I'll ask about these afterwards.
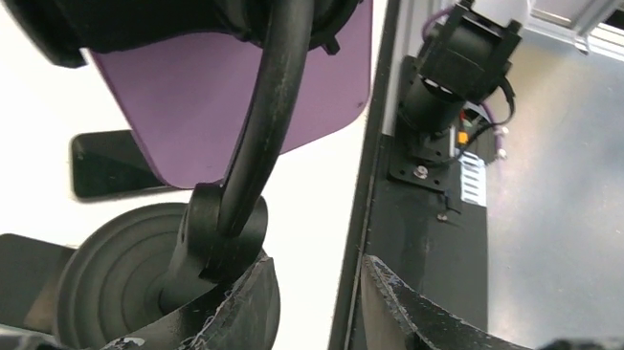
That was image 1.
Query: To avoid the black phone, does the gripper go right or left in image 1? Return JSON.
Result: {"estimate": "right"}
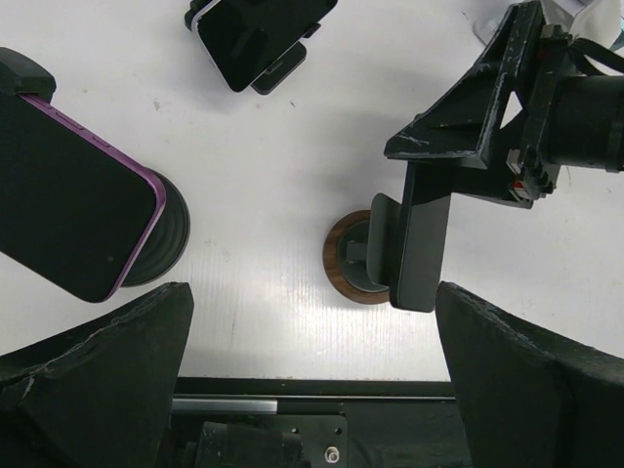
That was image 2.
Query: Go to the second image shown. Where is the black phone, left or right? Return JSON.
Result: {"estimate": "left"}
